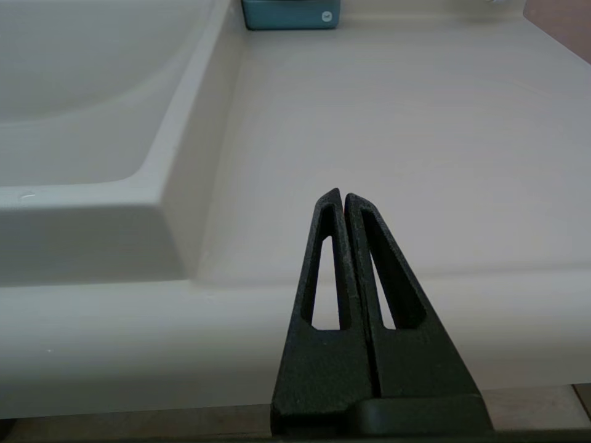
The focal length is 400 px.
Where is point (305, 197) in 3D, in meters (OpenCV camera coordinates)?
(0.007, -0.016, 0.260)

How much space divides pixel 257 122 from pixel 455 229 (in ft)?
0.588

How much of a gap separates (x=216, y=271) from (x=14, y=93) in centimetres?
39.7

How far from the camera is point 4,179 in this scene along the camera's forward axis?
385mm

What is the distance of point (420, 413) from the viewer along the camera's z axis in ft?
0.201

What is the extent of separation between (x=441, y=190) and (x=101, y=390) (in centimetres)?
22.7

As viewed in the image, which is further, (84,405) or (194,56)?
(194,56)

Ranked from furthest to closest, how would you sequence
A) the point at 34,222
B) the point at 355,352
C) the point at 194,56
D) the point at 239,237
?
the point at 194,56 → the point at 239,237 → the point at 34,222 → the point at 355,352

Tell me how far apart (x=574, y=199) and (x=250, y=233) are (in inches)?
8.33

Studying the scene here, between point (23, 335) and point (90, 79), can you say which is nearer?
point (23, 335)

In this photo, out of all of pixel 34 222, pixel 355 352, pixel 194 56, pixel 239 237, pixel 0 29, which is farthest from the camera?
pixel 0 29

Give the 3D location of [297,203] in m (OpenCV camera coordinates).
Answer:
(0.002, -0.012, 0.256)

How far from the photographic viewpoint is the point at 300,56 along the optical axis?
41.6cm

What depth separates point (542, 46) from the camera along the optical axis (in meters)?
0.416

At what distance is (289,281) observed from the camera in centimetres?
20.7

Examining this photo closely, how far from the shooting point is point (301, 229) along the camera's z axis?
0.239 metres

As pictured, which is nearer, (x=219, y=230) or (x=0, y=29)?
(x=219, y=230)

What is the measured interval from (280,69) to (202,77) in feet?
0.475

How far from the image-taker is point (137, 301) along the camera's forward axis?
0.642 ft

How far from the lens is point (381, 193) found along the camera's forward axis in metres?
0.259

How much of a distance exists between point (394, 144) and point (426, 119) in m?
0.048

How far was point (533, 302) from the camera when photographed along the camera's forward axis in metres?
0.189

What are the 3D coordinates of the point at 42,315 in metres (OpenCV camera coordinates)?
(-0.119, 0.045, 0.192)
